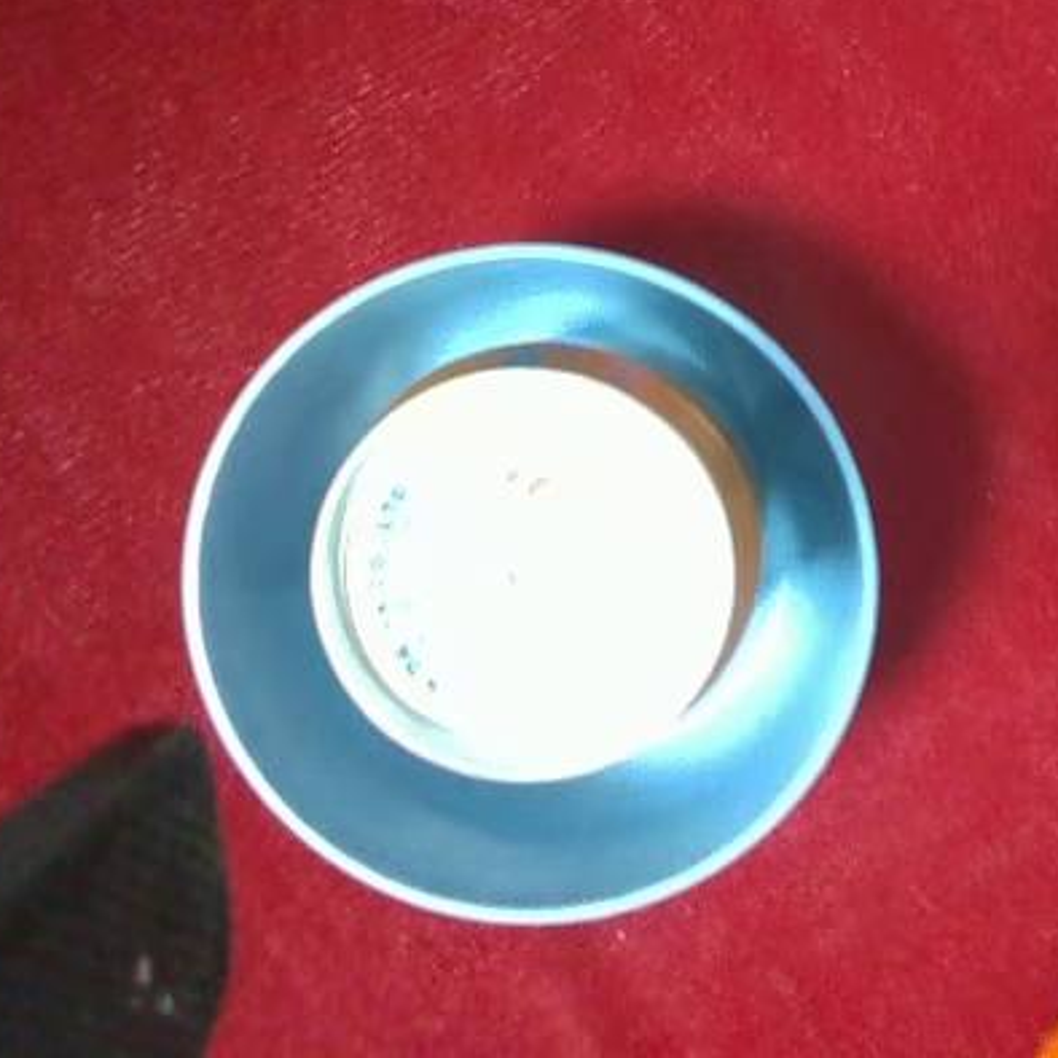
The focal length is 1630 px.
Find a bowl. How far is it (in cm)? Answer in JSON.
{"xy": [801, 602], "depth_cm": 30.3}
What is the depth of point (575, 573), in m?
0.232
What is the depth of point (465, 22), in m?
0.319
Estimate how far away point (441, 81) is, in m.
0.320
